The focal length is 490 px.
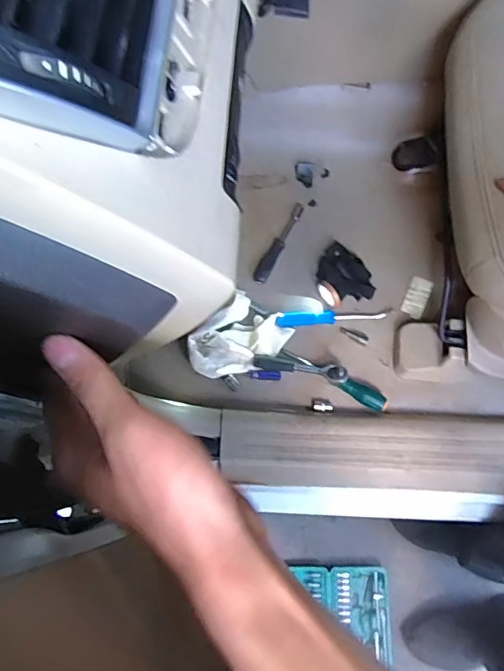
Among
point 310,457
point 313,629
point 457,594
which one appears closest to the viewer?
point 313,629

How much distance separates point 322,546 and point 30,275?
3.643 ft

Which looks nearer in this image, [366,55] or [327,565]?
[366,55]

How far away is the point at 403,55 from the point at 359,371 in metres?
0.543

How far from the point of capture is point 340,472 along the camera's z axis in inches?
30.50

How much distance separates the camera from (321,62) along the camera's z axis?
0.853 metres

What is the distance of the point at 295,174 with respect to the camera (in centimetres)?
93.7

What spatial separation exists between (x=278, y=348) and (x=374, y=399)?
0.176m

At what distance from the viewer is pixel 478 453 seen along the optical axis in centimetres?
76.8

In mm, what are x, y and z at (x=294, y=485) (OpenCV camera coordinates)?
(68, 240, 786)

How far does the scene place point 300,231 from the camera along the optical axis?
2.977 ft

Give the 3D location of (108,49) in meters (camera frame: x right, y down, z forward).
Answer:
(-0.052, -0.104, 0.179)

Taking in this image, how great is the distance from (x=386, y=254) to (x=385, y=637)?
0.822 metres

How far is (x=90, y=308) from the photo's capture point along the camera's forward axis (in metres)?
0.209

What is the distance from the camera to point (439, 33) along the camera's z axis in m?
0.797

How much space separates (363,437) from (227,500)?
0.576 m

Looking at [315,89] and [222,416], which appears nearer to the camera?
[222,416]

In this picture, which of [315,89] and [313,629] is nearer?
[313,629]

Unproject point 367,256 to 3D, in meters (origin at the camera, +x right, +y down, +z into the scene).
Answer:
(0.212, -0.145, 0.902)

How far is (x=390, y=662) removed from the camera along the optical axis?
1.040 metres

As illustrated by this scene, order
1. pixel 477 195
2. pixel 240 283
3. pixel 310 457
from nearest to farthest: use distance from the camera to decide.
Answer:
pixel 477 195
pixel 310 457
pixel 240 283

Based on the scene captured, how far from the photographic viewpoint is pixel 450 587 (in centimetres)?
110.9

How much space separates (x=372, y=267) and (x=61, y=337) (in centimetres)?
72.9
